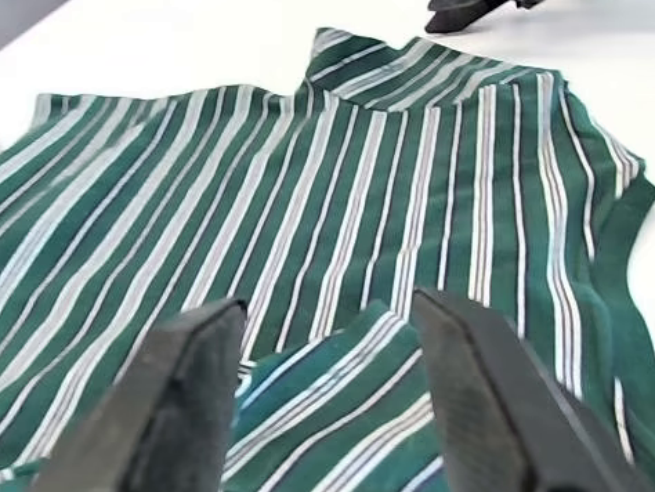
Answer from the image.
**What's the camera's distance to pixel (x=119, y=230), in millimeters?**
I'd estimate 272 millimeters.

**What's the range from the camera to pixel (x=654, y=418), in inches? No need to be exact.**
Roughly 7 inches.

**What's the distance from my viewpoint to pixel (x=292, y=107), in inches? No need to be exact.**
14 inches, roughly.

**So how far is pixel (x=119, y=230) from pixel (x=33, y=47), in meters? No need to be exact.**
That's roughly 0.37 meters.

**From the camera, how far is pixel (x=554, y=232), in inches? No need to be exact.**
Around 9 inches.

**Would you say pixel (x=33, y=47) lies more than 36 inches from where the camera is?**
No.

